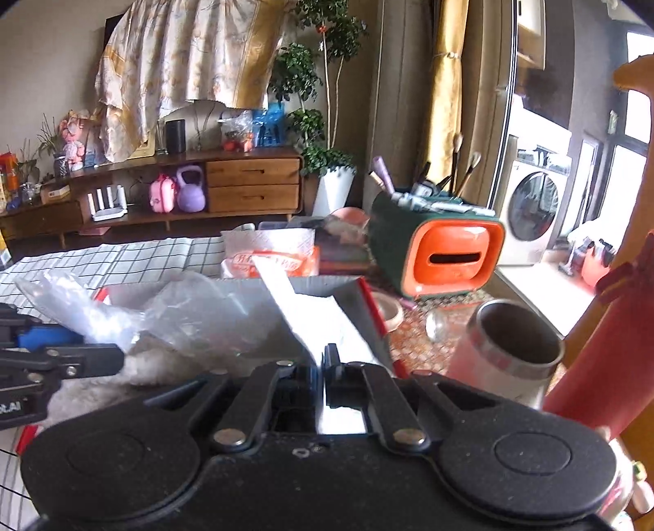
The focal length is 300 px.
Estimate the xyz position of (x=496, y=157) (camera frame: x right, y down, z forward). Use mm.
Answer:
(897, -622, 1277)

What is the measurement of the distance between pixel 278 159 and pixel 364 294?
1447 mm

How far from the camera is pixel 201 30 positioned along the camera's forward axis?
1.21 meters

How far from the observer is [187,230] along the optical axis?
174.9cm

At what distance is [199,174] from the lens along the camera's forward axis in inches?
61.13

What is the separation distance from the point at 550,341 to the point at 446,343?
0.587 ft

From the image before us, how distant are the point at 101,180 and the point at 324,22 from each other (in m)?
1.64

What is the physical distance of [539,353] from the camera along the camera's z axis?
207mm

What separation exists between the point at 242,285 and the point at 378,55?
1697mm

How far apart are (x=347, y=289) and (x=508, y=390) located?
0.601 ft

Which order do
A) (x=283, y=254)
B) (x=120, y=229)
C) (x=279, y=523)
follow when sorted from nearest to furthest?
1. (x=279, y=523)
2. (x=283, y=254)
3. (x=120, y=229)

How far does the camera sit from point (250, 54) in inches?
54.98

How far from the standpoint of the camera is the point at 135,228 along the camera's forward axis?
69.75 inches

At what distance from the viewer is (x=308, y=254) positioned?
1.312 ft

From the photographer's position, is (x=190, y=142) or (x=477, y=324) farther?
(x=190, y=142)

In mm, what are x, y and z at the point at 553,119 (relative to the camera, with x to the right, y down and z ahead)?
(1627, -1112, 1437)

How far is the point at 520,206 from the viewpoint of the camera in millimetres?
1537

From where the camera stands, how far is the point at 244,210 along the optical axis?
5.438 ft

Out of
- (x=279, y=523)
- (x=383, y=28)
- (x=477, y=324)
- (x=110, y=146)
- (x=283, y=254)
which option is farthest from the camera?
(x=110, y=146)

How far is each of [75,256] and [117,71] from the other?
153.6cm

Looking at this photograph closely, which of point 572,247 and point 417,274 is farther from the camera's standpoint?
point 572,247

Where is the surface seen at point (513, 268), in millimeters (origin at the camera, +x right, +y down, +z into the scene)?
(1320, -69, 1787)
